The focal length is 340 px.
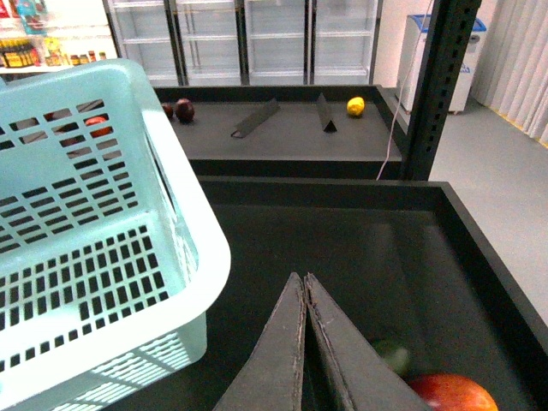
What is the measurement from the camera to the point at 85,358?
0.511 ft

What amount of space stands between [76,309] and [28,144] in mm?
177

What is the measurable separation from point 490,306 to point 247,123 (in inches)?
38.06

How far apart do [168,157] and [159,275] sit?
19.9 cm

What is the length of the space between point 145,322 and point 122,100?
0.841ft

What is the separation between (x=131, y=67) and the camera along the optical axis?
1.062 feet

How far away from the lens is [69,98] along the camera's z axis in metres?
0.326

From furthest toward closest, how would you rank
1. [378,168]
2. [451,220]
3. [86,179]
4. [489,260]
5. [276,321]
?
[378,168], [451,220], [489,260], [86,179], [276,321]

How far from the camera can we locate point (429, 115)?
0.737 m

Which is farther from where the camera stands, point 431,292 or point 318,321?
point 431,292

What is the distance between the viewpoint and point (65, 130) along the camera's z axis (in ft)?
1.188

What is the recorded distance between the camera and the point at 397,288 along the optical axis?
2.093ft

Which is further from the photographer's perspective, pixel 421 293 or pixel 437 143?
pixel 437 143

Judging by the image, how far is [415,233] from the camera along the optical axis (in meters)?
0.771

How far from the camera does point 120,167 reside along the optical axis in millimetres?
402

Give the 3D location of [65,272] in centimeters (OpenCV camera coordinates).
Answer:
(-24.2, 7.3, 39.2)

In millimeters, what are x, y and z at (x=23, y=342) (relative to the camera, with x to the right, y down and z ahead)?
(-255, 135, 343)

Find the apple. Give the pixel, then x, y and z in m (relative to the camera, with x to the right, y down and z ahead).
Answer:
(452, 393), at (0.223, 0.230, 0.423)
